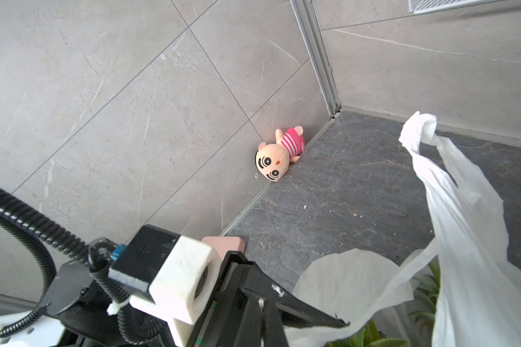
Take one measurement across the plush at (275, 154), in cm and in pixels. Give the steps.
Actual size ≈ 19.1 cm
Edge pixels: (259, 172), (302, 127)
Size in the image = √((302 − 259)² + (172 − 127)²) = 62 px
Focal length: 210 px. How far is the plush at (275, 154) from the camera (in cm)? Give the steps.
Distance = focal length × actual size / size in the image = 210 × 19.1 / 62 = 64.7 cm
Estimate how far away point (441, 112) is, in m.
0.48
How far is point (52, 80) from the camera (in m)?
0.41
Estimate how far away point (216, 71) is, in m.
0.54
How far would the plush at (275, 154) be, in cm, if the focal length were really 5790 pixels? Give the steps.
Distance = focal length × actual size / size in the image = 5790 × 19.1 / 62 = 1783.7 cm
